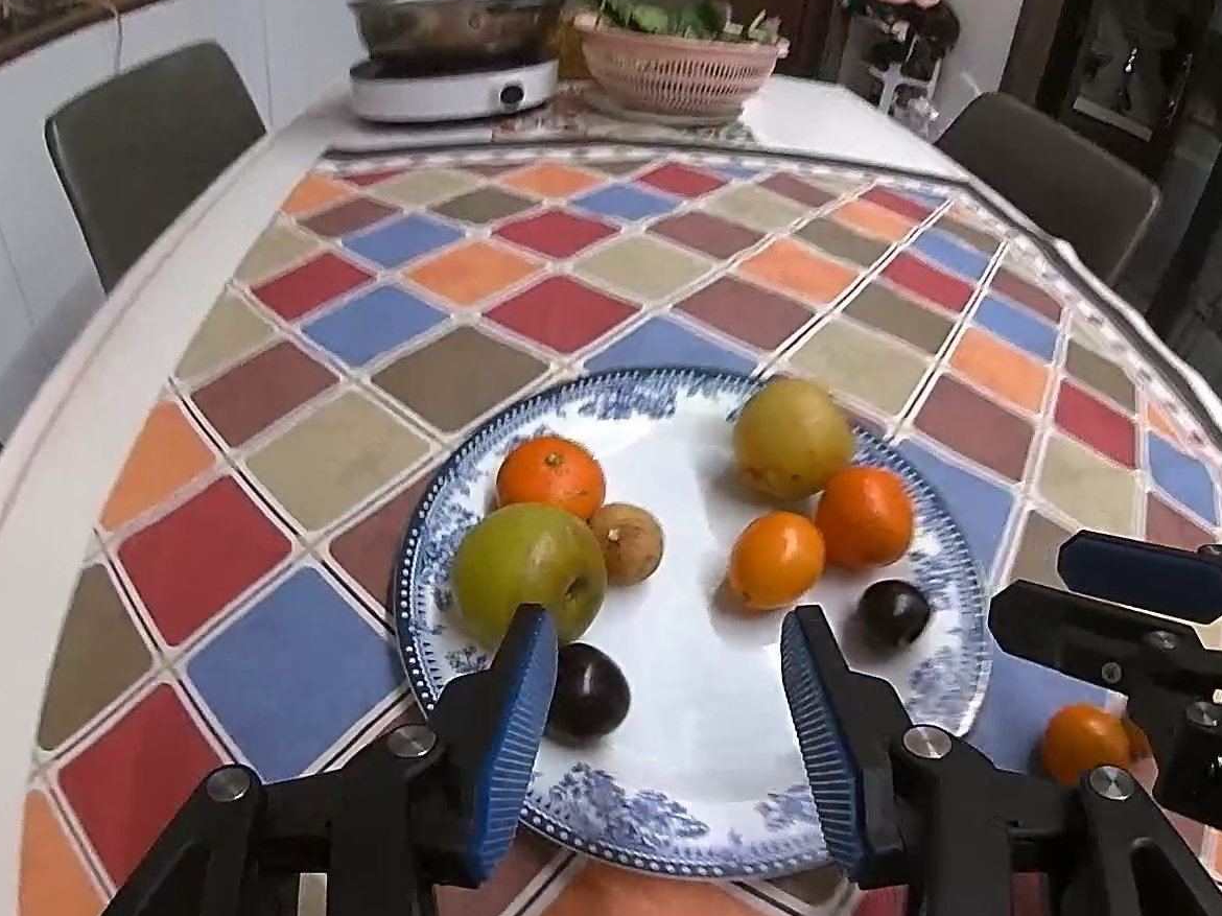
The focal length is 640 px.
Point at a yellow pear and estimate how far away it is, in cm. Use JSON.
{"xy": [792, 438], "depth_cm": 23.6}
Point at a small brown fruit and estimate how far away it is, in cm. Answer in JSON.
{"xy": [631, 542], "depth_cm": 21.2}
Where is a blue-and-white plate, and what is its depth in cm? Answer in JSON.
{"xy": [946, 667], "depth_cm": 20.2}
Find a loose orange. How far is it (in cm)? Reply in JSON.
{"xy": [1082, 743], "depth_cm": 17.0}
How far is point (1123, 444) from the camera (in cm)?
33.2
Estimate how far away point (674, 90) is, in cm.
59.2
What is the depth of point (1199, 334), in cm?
106.5
